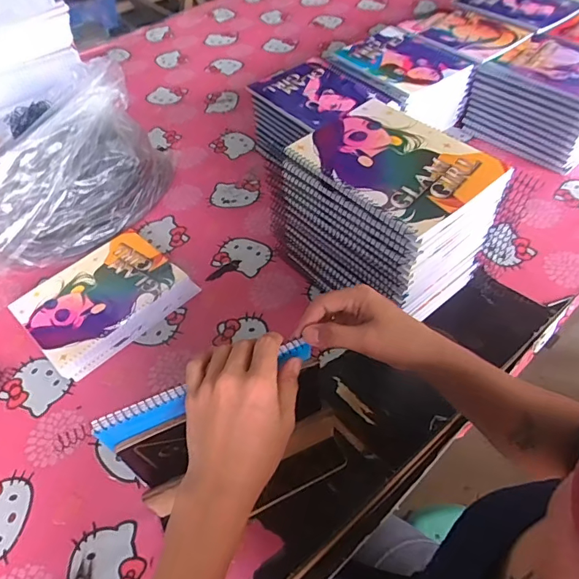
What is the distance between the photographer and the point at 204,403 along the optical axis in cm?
35.0

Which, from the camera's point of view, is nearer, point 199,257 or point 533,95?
point 199,257

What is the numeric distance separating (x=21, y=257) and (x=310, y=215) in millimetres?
435

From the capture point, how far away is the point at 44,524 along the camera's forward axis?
1.574 ft

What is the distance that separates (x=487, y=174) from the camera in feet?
1.624

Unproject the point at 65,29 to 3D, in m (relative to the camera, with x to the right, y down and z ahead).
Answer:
(-0.375, -0.437, 0.776)

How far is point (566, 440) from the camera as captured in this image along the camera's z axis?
447 mm

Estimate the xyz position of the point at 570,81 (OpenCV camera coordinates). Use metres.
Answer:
(0.472, -0.350, 0.779)

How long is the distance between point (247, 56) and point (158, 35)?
0.273m

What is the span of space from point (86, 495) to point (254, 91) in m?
0.633

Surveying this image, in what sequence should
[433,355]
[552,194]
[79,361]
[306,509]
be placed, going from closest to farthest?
1. [433,355]
2. [306,509]
3. [79,361]
4. [552,194]

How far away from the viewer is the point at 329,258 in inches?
22.80

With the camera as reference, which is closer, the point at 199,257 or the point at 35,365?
the point at 35,365

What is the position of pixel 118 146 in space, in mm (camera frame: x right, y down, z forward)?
(-252, -210, 683)

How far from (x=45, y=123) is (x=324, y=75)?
452 mm

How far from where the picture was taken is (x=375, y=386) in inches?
22.19

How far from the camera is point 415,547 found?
1.978ft

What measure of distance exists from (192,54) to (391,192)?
0.897 meters

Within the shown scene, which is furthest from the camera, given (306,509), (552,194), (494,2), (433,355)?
(494,2)

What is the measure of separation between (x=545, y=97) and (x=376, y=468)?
676 mm

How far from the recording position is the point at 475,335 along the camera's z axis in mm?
597

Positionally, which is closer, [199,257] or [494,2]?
[199,257]

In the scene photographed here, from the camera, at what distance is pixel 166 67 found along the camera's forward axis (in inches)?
43.37
